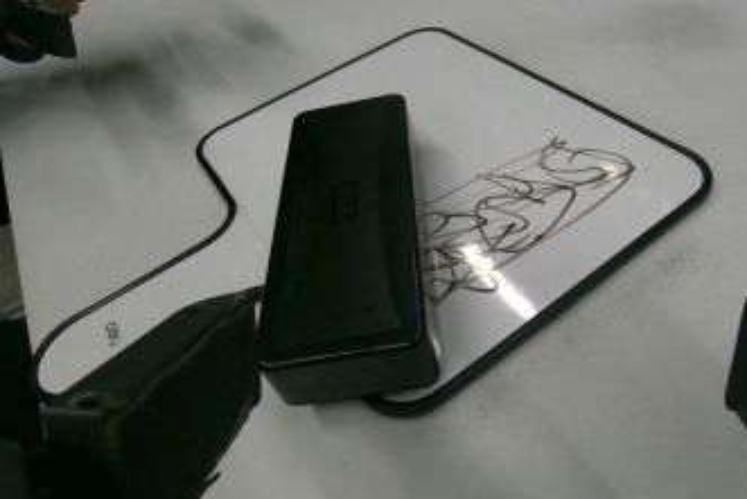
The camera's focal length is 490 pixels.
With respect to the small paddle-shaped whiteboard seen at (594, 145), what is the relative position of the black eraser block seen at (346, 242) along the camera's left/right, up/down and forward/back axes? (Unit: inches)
3.8 inches to the left, 1.8 inches down, 2.1 inches back
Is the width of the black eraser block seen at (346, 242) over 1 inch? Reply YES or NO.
YES
